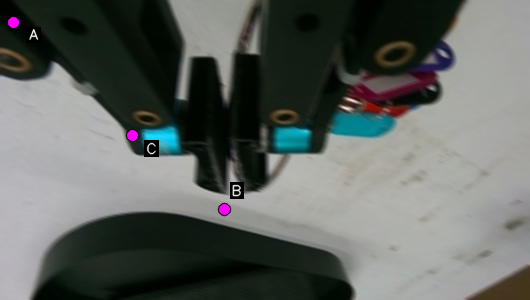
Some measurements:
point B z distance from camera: 233 mm
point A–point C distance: 41 mm
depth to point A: 53 mm
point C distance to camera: 90 mm
